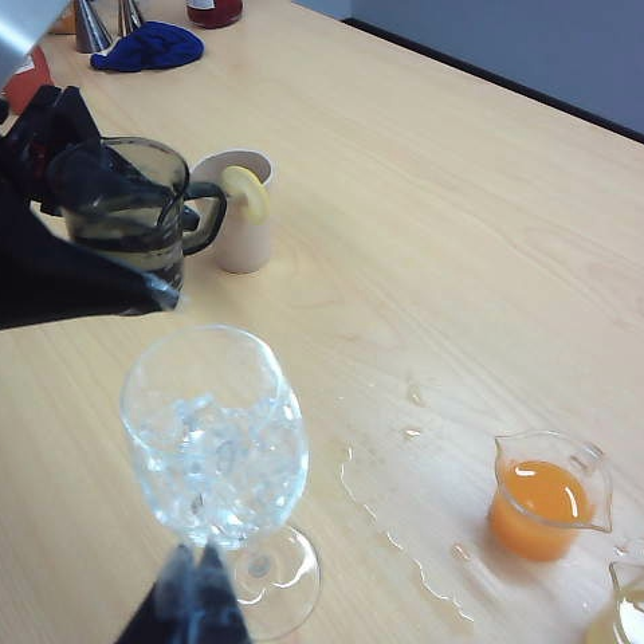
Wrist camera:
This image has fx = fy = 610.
**Question:** How far the fingers are from the smoky measuring cup at (129, 201), in m?
**Answer:** 0.180 metres

